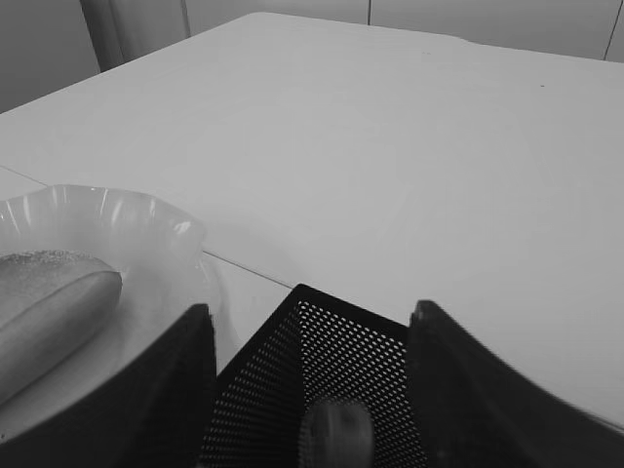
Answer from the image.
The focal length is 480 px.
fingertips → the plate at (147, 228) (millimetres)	242
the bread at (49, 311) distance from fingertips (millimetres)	199
